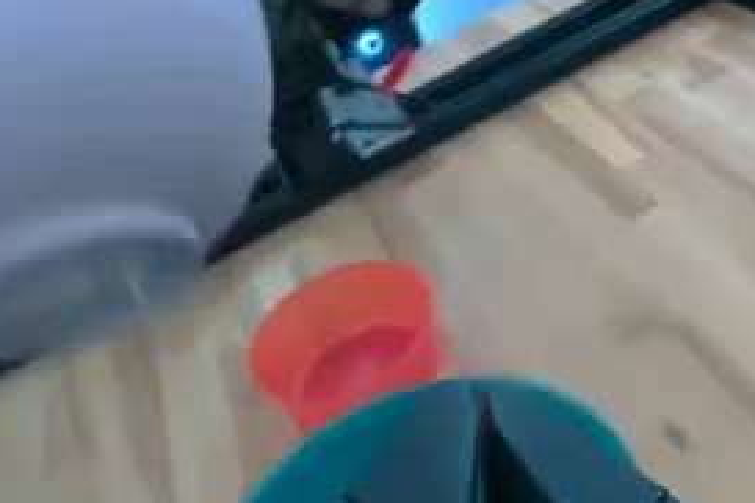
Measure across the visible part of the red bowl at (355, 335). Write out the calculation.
Real size ≈ 11.7 cm
Edges: (253, 375), (435, 302)
Size in pixels = √((435 − 253)² + (375 − 302)²) = 196 px
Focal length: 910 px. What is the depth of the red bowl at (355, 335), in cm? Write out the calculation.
Distance = focal length × real size / size in pixels = 910 × 11.7 / 196 = 54.3 cm
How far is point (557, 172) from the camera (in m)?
0.653
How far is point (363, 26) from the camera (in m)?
0.381
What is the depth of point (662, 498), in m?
0.077
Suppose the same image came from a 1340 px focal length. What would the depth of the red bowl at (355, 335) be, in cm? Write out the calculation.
Distance = focal length × real size / size in pixels = 1340 × 11.7 / 196 = 80.0 cm
